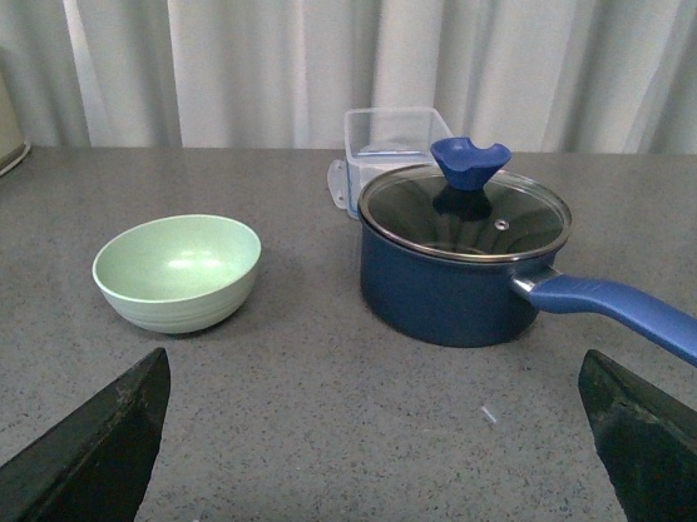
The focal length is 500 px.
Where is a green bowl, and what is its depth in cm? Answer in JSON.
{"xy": [177, 273], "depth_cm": 46.3}
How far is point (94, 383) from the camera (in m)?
0.361
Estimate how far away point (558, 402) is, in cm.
34.5
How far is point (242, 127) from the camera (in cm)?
79.3
